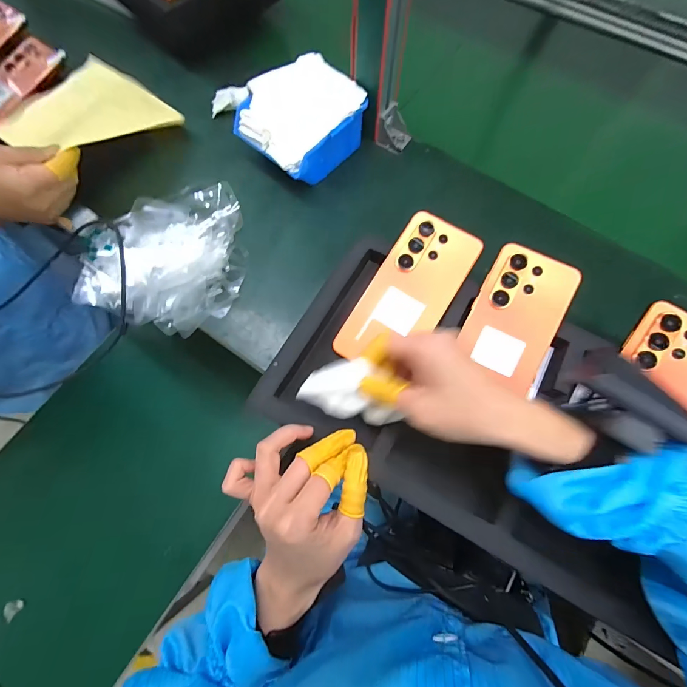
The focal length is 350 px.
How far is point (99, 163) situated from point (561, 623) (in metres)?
0.902

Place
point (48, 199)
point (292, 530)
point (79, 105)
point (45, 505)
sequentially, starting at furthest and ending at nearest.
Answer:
1. point (45, 505)
2. point (79, 105)
3. point (48, 199)
4. point (292, 530)

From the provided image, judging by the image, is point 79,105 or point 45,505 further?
point 45,505

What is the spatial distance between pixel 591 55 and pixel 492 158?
36.0 cm

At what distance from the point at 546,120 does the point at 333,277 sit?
120.0 cm

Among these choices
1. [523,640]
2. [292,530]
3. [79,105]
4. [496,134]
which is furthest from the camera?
[496,134]

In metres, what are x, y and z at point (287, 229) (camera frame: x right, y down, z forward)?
(-0.072, -0.148, 0.453)

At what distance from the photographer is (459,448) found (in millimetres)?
321

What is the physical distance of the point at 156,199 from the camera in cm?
46.5

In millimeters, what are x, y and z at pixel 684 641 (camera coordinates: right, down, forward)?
(223, 195, 228)

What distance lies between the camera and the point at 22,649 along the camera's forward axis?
1.588 ft

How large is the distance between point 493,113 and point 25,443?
1.531m

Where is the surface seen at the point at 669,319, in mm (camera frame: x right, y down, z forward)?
(291, -21, 312)

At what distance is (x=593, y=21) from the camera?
600 mm

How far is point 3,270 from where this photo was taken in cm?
54.5

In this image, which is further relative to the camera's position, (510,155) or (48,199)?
(510,155)

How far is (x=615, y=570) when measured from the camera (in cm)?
29.2

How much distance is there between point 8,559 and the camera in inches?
20.69

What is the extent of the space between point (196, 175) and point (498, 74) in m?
1.126

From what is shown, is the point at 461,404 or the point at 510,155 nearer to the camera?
the point at 461,404

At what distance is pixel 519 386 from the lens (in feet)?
1.067

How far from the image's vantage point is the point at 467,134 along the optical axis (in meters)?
1.254

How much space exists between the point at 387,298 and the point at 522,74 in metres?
1.187
